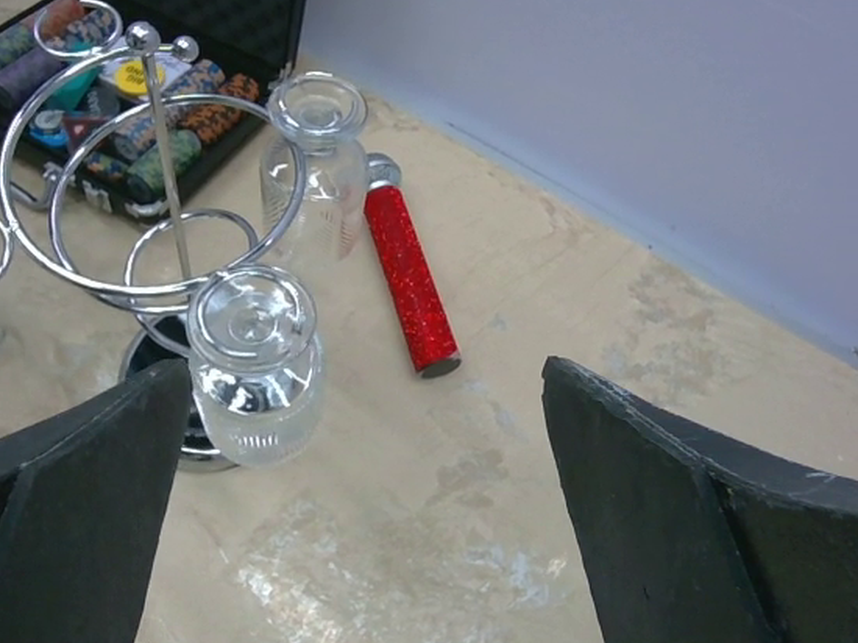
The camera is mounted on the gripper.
please estimate depth for the red glittery cylinder located at (407,277) -> 53.6 centimeters.
Does the red glittery cylinder located at (407,277) stretch wider than 6 centimeters? -> No.
